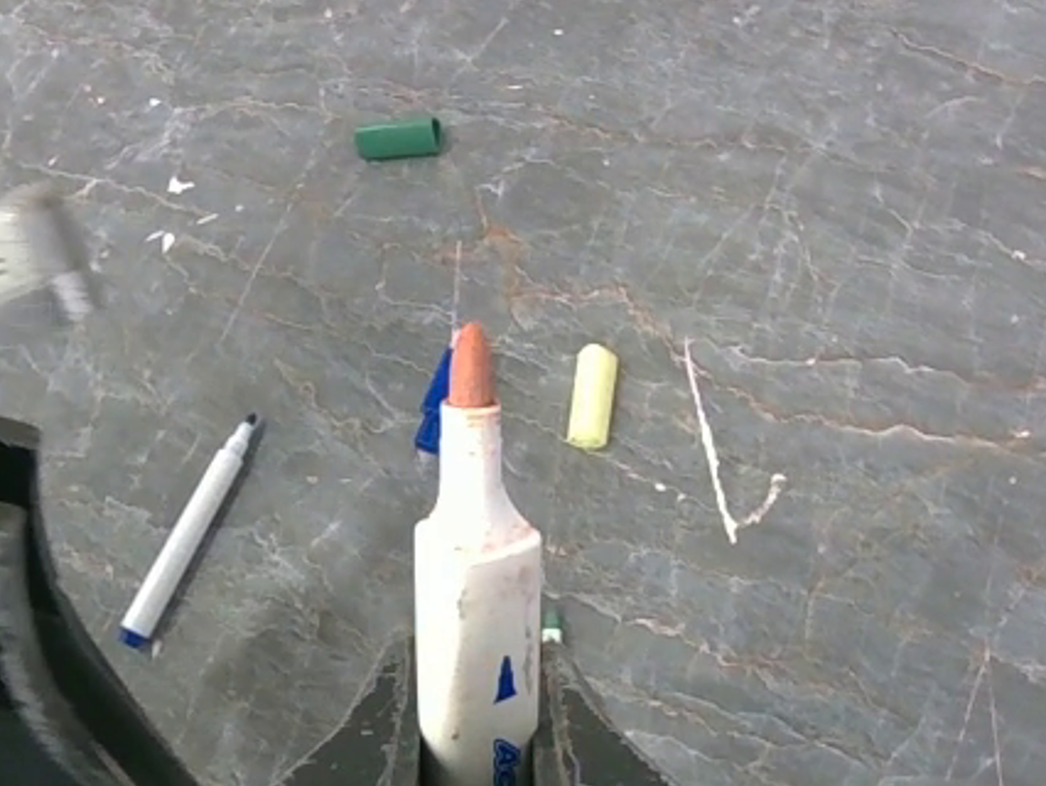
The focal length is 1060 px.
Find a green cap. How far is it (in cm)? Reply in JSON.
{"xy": [399, 136], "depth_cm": 37.9}
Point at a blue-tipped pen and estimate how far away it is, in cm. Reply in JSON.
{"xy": [192, 534], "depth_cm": 34.9}
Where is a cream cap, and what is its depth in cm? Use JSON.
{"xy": [592, 396], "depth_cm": 32.9}
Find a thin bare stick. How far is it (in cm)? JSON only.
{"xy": [710, 445], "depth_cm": 32.2}
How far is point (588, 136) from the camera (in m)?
0.369
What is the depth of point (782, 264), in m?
0.336
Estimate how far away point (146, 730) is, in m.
0.277
